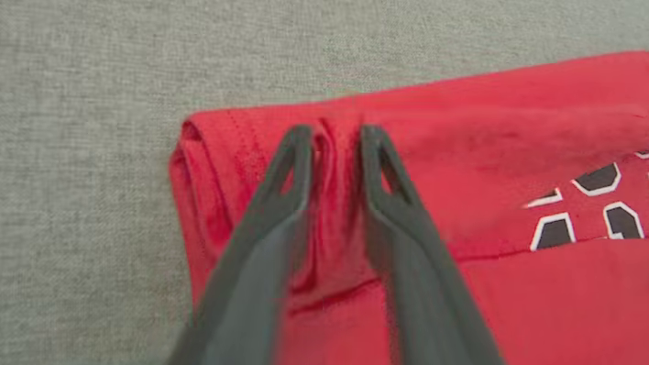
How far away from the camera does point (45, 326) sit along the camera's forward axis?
12.0 centimetres

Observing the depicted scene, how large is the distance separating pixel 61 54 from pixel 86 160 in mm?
36

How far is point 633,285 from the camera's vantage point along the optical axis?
0.714ft

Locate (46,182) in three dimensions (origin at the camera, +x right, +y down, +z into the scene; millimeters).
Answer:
(-79, 0, 126)

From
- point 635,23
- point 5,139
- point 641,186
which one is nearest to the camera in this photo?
point 5,139

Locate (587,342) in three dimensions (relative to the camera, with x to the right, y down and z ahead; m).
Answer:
(0.111, 0.067, 0.197)

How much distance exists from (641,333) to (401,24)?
18.1 cm

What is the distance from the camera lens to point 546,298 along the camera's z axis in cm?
19.4

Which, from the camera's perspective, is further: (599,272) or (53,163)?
(599,272)

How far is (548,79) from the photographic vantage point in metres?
0.219

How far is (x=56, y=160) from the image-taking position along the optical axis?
0.129 meters

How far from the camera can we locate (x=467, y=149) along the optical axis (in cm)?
16.4

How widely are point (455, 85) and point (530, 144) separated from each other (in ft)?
0.133

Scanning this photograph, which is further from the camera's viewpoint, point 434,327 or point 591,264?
point 591,264

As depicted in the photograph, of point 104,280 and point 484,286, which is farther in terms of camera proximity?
point 484,286

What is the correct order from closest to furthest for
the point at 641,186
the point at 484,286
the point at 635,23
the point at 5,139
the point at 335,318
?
the point at 5,139 → the point at 335,318 → the point at 484,286 → the point at 641,186 → the point at 635,23

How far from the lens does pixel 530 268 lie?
0.641 feet

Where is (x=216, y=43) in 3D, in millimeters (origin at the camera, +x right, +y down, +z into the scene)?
(-40, -52, 160)

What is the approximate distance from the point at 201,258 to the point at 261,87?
0.065 m

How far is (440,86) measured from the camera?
0.192 meters

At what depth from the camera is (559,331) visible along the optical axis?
19.3 cm

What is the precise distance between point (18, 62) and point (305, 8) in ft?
0.352

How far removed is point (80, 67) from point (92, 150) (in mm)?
28
